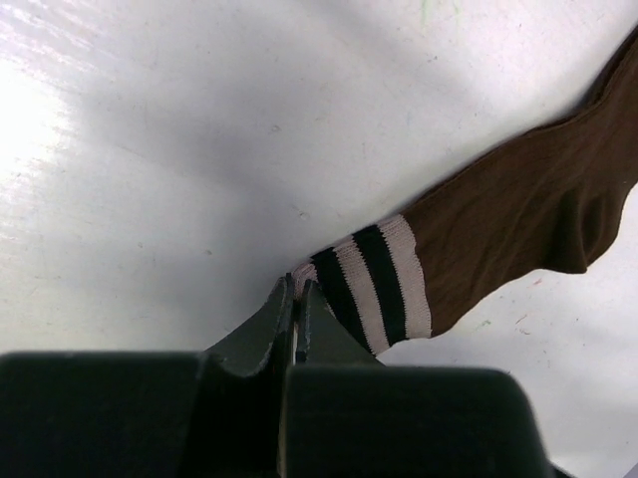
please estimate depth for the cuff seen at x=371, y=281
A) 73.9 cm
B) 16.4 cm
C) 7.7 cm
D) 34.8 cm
B)

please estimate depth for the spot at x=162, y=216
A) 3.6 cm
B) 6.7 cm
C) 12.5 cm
C)

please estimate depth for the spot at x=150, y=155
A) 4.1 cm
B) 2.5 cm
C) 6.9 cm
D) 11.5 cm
D)

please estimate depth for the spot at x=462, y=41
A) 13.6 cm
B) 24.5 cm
A)

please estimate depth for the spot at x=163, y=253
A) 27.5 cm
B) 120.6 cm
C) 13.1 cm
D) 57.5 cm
C)

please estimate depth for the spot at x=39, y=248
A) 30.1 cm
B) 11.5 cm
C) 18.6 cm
B)

